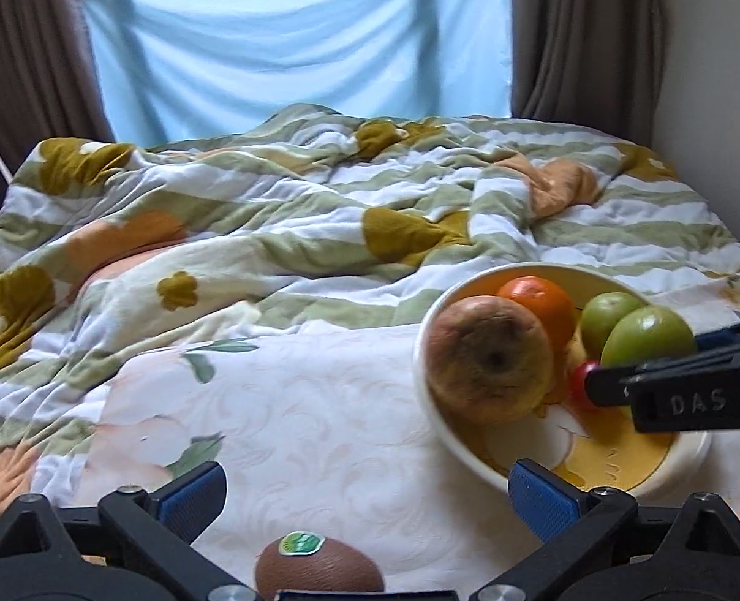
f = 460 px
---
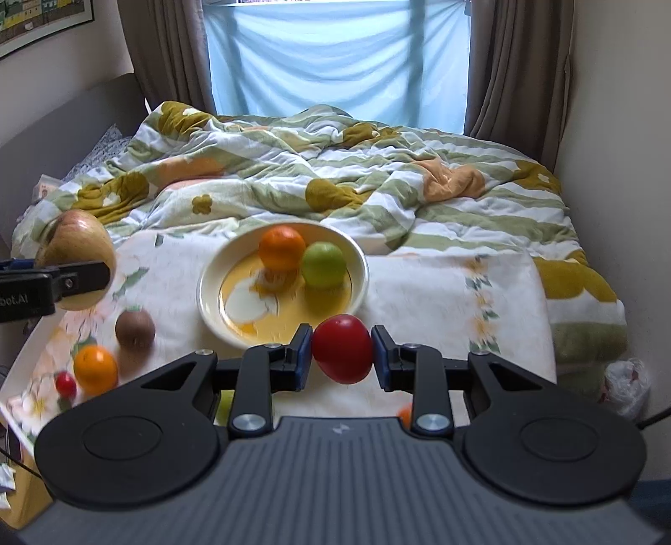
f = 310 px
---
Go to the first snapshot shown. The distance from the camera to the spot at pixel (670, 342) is 7.3 inches.
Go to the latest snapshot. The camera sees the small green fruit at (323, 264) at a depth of 13.4 inches.
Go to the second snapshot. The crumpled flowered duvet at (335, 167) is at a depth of 38.4 inches.
